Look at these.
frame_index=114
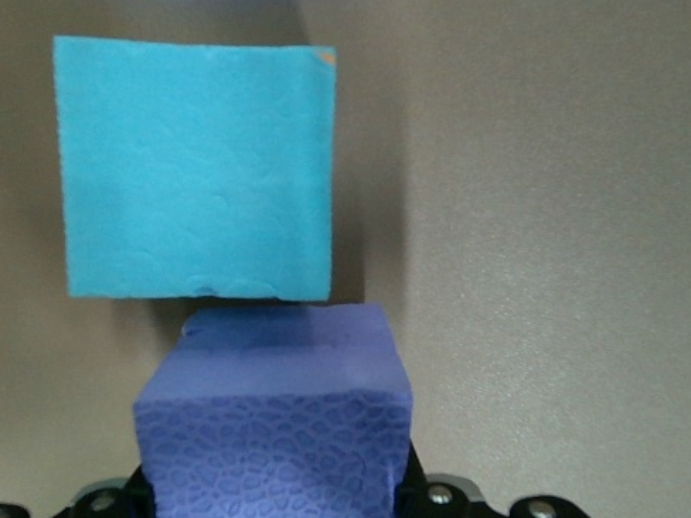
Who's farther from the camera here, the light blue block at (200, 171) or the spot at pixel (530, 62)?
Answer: It would be the spot at pixel (530, 62).
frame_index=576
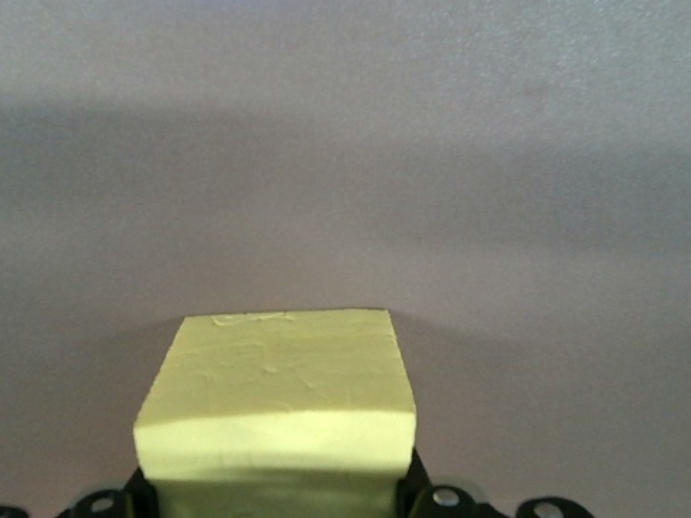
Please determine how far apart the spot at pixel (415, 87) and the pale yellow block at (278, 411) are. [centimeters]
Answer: Close to 9.6 centimetres.
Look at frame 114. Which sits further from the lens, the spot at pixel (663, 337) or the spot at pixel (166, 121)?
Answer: The farther one is the spot at pixel (663, 337).
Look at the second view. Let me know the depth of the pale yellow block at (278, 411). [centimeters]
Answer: About 11.9 centimetres.
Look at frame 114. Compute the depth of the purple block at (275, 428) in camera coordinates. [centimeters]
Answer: Its depth is about 11.7 centimetres.
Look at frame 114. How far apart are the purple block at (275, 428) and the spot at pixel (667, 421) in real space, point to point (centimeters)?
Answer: 15.6 centimetres or so.
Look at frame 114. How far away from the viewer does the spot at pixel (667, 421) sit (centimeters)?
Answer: Maybe 20.0 centimetres.
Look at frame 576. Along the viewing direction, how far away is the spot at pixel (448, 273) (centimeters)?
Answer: 17.3 centimetres or so.
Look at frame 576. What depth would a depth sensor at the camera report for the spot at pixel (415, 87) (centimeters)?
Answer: The depth is 15.6 centimetres.
